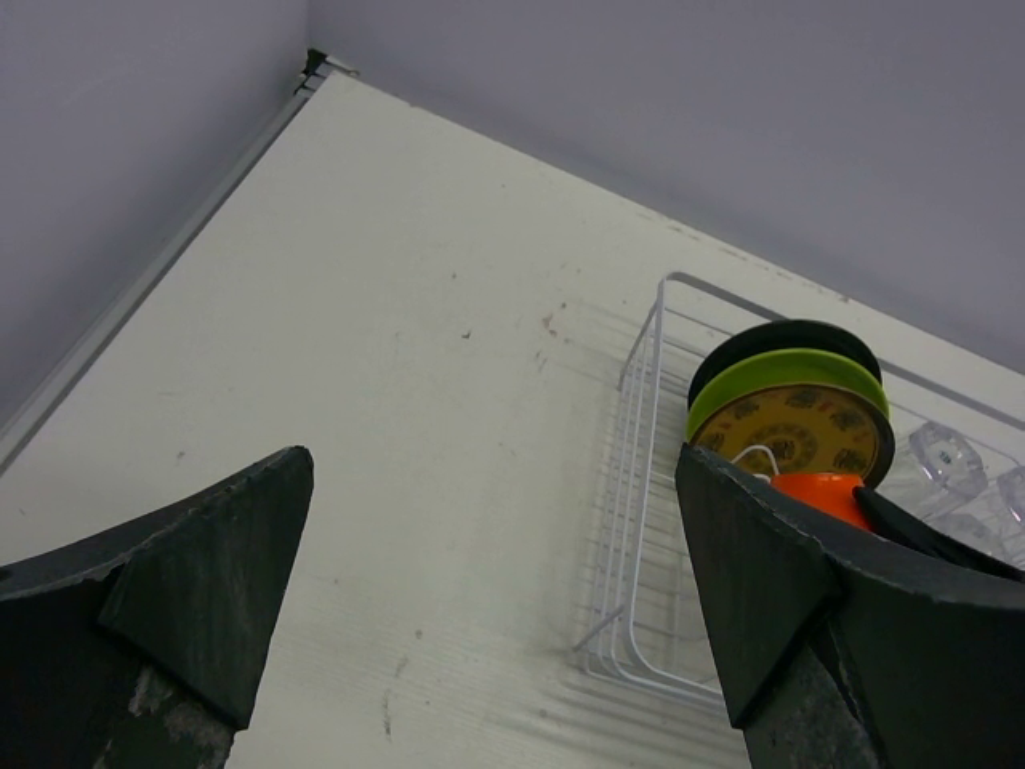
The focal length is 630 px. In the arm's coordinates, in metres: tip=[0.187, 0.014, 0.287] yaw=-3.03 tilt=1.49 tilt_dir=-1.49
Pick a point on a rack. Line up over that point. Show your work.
Rack: pixel (646, 641)
Spot straight below the gripper: (352, 706)
Offset right in the image ≈ 0.196 m
Offset up in the image ≈ 0.051 m
Image right, in the arm's axes = (cos(yaw), sin(yaw)) = (cos(-3.03), sin(-3.03)) = (-0.994, -0.111)
Image up, in the arm's axes = (-sin(yaw), cos(yaw)) = (0.111, -0.994)
Move = offset right · image right + offset up · image up = 0.196 · (-0.994, -0.111) + 0.051 · (0.111, -0.994) = (-0.189, -0.072) m
Target = tip + move = (0.187, 0.014) + (-0.189, -0.072) = (-0.002, -0.058) m
Distance to move = √((-0.189)² + (-0.072)²) = 0.202 m
Already lined up (within 0.02 m)? 0.202 ≥ 0.02, so no
